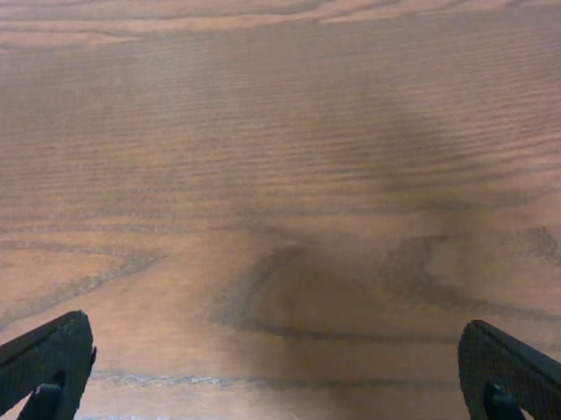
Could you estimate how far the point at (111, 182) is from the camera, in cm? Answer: 23.3 centimeters.
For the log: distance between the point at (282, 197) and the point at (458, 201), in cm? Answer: 10.1 centimeters.
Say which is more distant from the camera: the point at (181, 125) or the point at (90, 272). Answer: The point at (181, 125).
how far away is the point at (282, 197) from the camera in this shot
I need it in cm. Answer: 22.2 centimeters.
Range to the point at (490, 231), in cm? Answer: 20.8 centimeters.
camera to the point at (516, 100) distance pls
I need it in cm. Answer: 24.6 centimeters.
